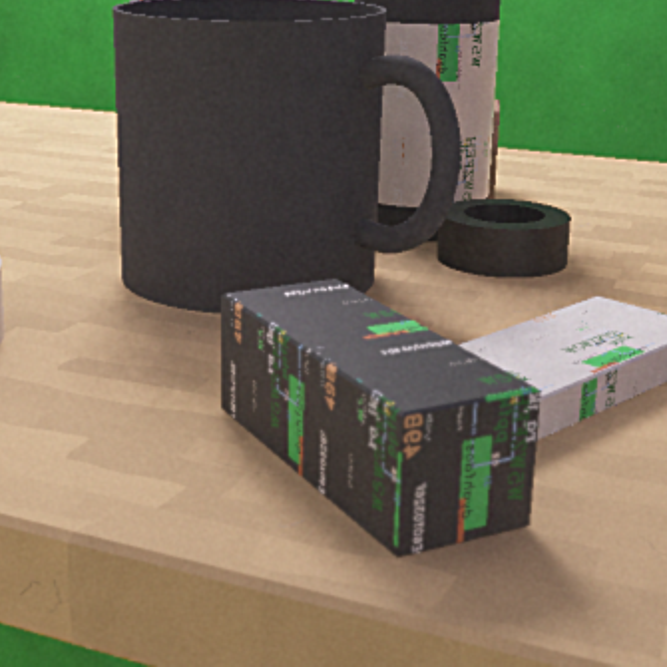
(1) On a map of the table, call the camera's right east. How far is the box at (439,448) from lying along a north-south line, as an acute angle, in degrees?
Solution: 29 deg
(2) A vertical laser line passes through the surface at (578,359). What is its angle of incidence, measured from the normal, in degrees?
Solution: 0 deg
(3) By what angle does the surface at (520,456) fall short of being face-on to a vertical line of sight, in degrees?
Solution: 90 deg
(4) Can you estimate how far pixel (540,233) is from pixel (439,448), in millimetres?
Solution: 227 millimeters
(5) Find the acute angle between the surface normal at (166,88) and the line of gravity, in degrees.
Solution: 90 deg
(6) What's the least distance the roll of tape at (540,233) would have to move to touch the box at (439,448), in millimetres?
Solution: 137 millimeters
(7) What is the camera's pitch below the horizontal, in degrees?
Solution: 19 deg
